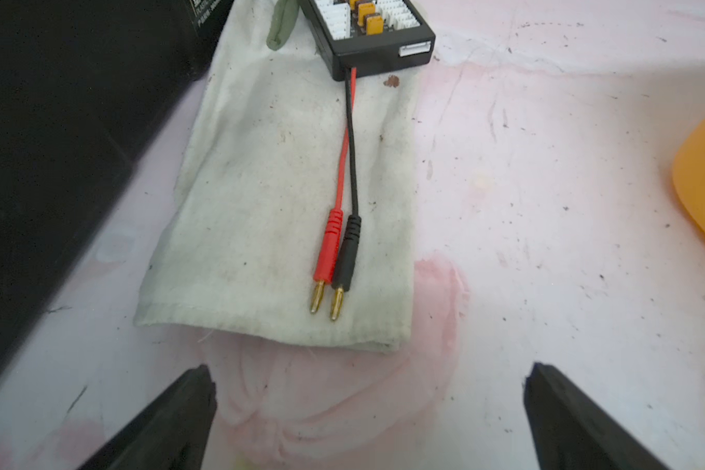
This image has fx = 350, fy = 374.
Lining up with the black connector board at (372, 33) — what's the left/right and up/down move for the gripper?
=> Right: 0.0 inches, then up: 2.8 inches
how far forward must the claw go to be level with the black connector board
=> 6.8 inches
